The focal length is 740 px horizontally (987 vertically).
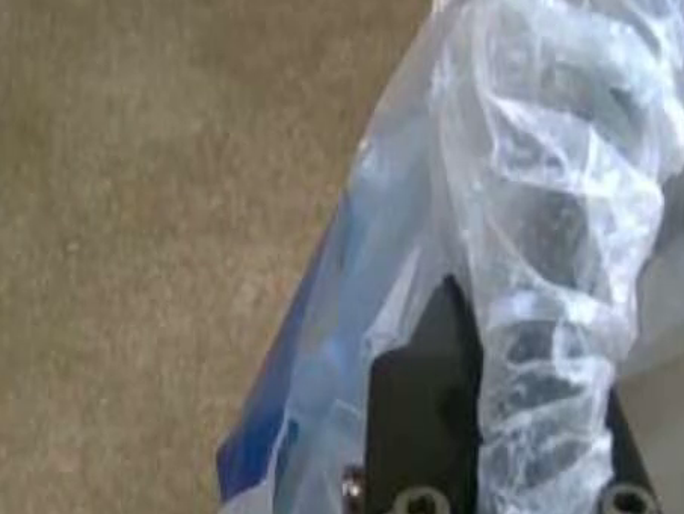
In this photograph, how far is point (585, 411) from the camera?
0.342ft

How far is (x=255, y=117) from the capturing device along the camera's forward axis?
625 mm

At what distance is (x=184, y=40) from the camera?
65.4cm

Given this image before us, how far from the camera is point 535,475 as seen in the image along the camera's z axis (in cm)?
10.2

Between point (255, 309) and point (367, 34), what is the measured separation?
9.98 inches

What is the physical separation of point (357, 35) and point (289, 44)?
6.4 cm

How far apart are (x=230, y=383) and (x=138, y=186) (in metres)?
0.145

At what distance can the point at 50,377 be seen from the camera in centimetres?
49.5

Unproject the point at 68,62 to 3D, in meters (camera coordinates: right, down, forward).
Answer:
(-0.217, -0.115, 0.622)

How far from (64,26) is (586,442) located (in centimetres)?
62.0

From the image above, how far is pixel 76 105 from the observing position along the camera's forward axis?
603 millimetres

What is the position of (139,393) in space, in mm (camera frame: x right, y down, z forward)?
(-133, 69, 498)

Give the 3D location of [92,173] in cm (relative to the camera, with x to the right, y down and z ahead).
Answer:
(-18.5, -4.6, 57.5)

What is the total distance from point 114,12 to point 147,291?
21.8 centimetres

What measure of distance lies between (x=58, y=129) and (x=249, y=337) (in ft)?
0.655

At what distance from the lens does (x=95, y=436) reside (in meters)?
0.480

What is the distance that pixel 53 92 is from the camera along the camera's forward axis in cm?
60.5

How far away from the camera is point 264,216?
57.9 centimetres
